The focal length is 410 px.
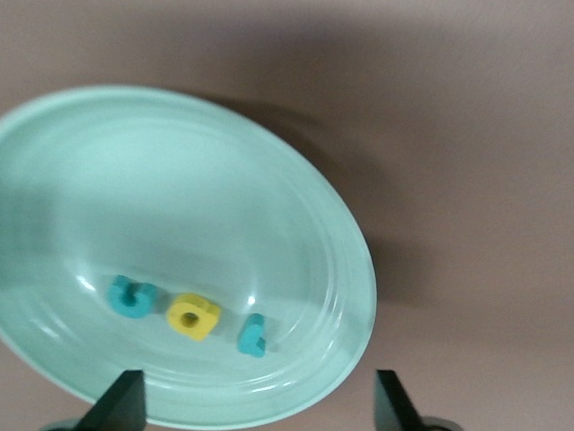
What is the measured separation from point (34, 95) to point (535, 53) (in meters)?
0.205

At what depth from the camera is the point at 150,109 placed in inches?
6.44

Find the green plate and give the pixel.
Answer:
[105,179]

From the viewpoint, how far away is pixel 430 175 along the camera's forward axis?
0.591 feet

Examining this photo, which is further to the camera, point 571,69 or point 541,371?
point 541,371

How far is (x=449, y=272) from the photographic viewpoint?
20.4 centimetres

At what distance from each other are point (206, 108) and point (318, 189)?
0.175 ft

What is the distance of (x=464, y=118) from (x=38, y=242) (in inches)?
8.23

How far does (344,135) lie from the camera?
175mm

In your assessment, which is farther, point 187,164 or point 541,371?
point 541,371

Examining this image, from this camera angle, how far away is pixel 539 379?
0.770 ft

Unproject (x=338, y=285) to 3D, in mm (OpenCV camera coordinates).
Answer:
(25, 34, 197)

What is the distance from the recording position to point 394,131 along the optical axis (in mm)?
172

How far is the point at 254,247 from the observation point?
7.86 inches

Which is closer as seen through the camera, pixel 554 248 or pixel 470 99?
pixel 470 99

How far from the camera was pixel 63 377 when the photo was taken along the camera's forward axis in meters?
0.229

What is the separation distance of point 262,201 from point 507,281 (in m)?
0.130

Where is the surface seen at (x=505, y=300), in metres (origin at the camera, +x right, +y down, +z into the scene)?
(0.113, 0.044, 0.210)
